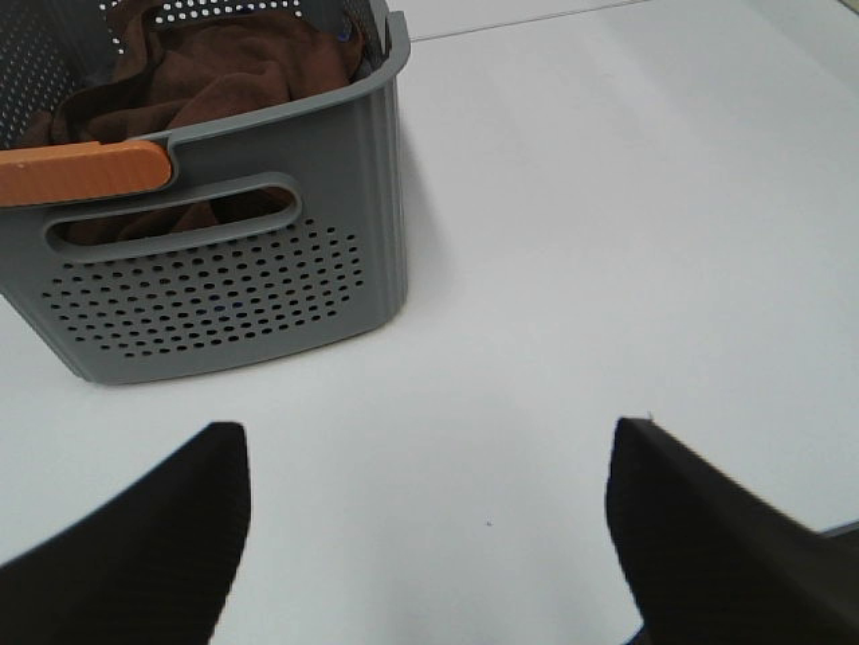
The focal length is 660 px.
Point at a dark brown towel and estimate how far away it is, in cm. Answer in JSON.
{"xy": [228, 79], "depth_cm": 42.5}
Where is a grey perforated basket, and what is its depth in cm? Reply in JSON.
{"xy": [305, 276], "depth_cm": 38.7}
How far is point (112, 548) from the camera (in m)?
0.077
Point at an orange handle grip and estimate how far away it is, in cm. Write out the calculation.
Pixel: (75, 171)
Opposite edges: (81, 144), (87, 198)
Size in the image = √((87 − 81)² + (198 − 144)²) = 54 px
Actual size ≈ 2.4 cm
Depth = focal length × actual size / size in the image = 660 × 2.4 / 54 = 29.3 cm
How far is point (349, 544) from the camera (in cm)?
36.5
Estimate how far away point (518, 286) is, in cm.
48.2
